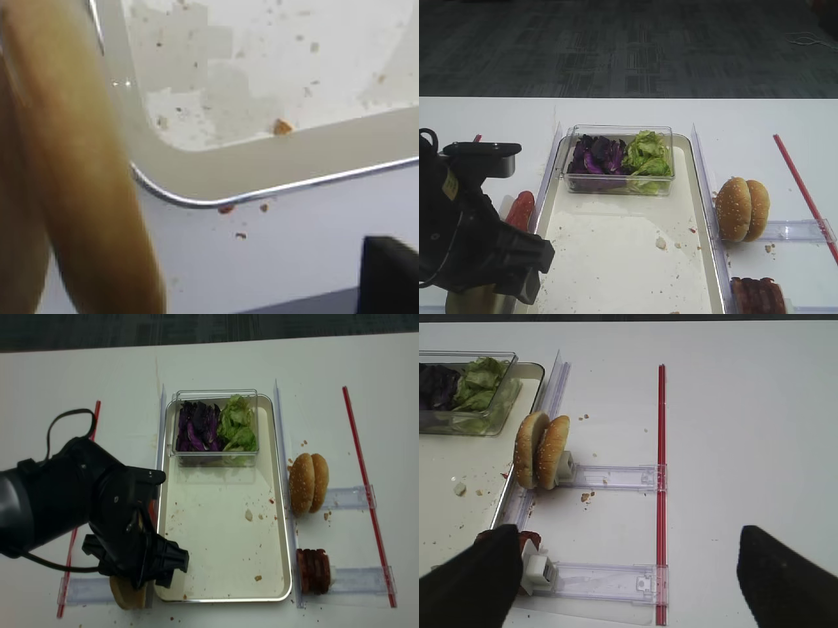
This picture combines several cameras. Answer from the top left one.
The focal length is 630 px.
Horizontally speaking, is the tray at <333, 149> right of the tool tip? Yes
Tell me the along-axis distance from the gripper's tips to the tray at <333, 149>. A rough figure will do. That'd be 92mm.
